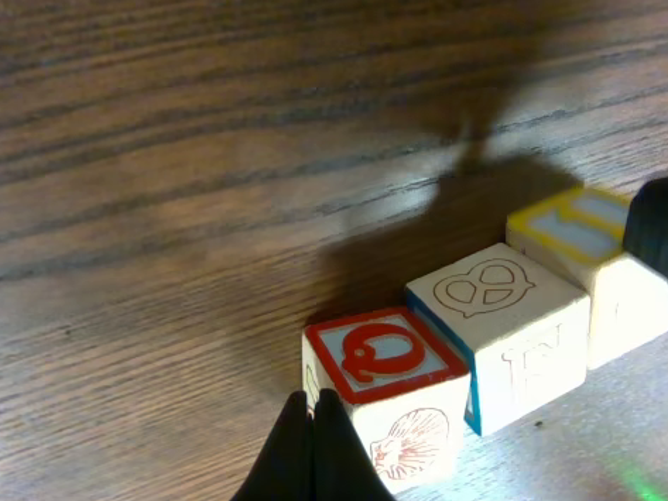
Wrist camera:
Measured in 3D, the distance from the point at (x=180, y=105) to the point at (x=27, y=291) is 5 cm.
A straight line from the point at (x=322, y=215) to the pretzel block at (x=493, y=295) would be 4 cm long.
Of the yellow-edged block at (x=568, y=225) and the point at (x=459, y=384), the lower depth value goes to the point at (x=459, y=384).
Along the camera's viewing axis, the pretzel block at (x=493, y=295) is 11 cm out.
From the lens, the point at (x=74, y=429) is about 10 cm away.
The range from the camera to the point at (x=322, y=215) is 10 cm.
Measured from the camera, the point at (x=319, y=395) is 9 cm away.
The range from the camera to the point at (x=180, y=105) is 8 cm.
